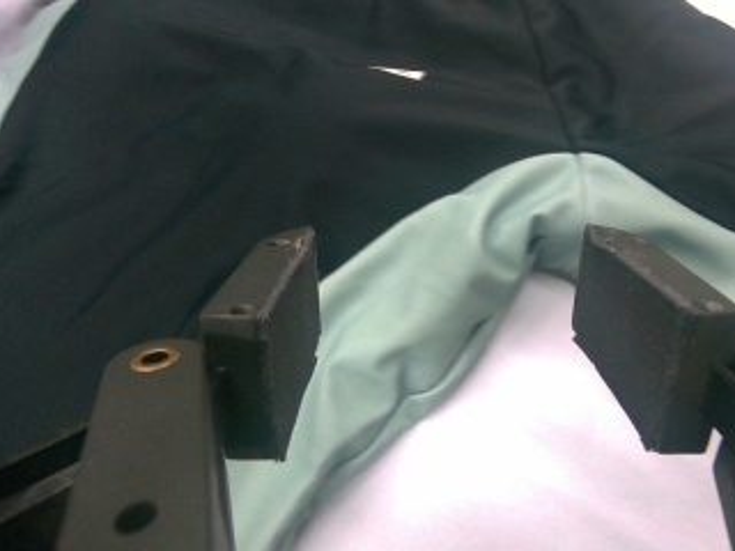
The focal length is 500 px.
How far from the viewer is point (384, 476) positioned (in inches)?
6.15

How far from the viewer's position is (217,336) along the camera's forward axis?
0.074m

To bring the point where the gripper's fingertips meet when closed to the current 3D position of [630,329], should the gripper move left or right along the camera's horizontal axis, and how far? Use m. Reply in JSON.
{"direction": "right", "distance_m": 0.026}

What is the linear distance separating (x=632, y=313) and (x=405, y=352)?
0.253 ft

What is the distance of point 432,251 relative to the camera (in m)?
0.151

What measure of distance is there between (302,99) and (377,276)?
0.075m

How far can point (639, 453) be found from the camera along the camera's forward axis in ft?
0.446

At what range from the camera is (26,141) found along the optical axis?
246mm

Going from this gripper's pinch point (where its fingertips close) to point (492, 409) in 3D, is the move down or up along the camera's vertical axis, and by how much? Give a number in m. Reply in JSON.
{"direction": "down", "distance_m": 0.036}

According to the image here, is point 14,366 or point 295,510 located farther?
point 14,366

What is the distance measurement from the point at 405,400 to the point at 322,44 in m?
0.164

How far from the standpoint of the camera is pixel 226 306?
0.250ft

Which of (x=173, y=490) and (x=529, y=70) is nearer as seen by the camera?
(x=173, y=490)

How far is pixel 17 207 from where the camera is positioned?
0.238 metres

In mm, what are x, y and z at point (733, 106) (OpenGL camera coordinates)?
(128, 59, -162)

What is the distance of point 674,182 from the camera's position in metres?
0.153

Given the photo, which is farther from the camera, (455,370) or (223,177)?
(223,177)

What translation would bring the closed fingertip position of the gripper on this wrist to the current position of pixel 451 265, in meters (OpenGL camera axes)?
(0.006, 0.010, -0.034)

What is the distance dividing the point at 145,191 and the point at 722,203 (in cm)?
21.1

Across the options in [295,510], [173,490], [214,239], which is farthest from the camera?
[214,239]

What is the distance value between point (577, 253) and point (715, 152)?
0.061 metres

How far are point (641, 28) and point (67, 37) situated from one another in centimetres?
25.8

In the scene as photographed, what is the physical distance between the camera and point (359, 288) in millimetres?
160

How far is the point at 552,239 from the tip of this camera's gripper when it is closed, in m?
0.057

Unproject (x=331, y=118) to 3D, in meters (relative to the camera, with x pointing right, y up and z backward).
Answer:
(-0.012, 0.056, -0.178)

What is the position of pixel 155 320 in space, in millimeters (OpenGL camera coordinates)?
(-77, -16, -190)

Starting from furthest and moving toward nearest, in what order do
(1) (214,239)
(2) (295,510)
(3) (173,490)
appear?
(1) (214,239), (2) (295,510), (3) (173,490)
